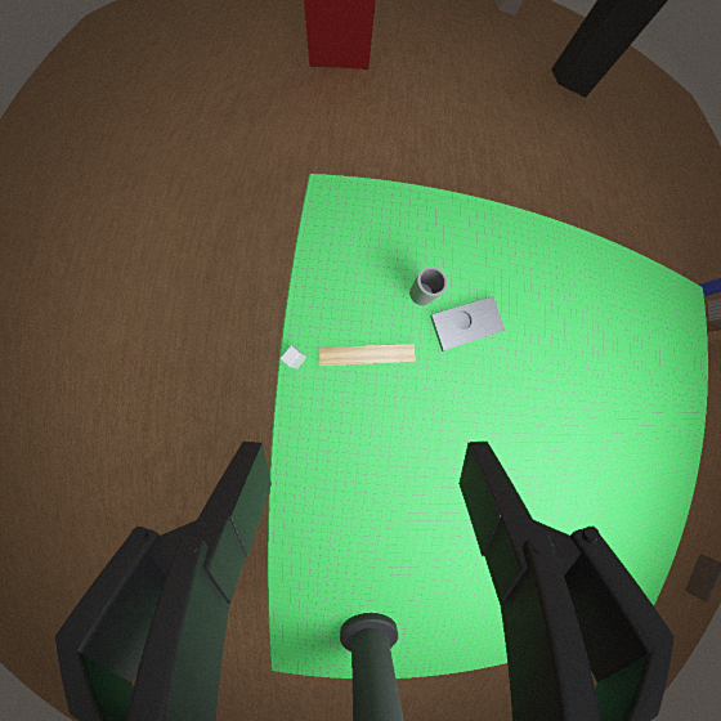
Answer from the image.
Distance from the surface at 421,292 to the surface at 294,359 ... 16.2 cm
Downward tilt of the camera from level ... 86 degrees
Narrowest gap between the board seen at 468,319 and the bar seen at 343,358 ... 3.3 cm
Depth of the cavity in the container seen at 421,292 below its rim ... 5.3 cm
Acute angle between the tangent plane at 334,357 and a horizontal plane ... 1 degree
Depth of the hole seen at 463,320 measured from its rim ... 0.7 cm
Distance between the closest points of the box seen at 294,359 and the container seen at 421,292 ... 15.2 cm
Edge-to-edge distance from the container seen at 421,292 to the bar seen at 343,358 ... 5.2 cm
